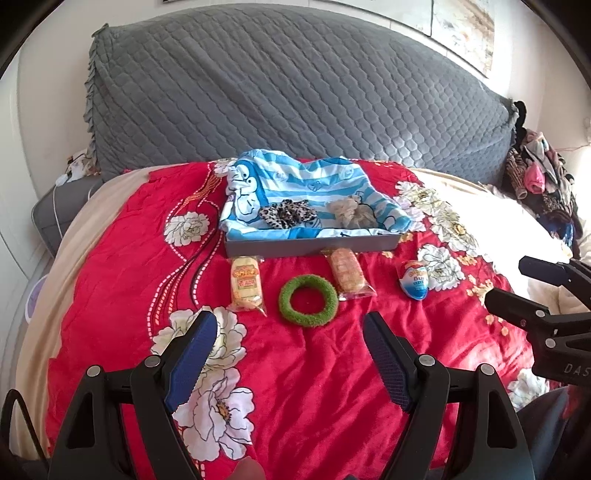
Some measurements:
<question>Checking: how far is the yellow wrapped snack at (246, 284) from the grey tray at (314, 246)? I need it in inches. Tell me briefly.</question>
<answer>Estimated: 5.0in.</answer>
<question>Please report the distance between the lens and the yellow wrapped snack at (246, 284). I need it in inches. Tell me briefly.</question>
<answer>Estimated at 11.7in.</answer>
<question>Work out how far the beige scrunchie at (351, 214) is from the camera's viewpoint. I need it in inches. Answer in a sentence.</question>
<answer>It's roughly 15.7in from the lens.</answer>
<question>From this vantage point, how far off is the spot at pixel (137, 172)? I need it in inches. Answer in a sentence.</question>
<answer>The depth is 22.3in.</answer>
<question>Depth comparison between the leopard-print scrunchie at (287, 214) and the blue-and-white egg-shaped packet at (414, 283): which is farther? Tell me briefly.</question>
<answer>the leopard-print scrunchie</answer>
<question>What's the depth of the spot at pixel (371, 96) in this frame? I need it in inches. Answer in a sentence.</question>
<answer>It's roughly 24.8in from the lens.</answer>
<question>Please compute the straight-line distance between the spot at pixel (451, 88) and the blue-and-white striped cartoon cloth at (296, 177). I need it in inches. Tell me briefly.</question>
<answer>Around 35.4in.</answer>
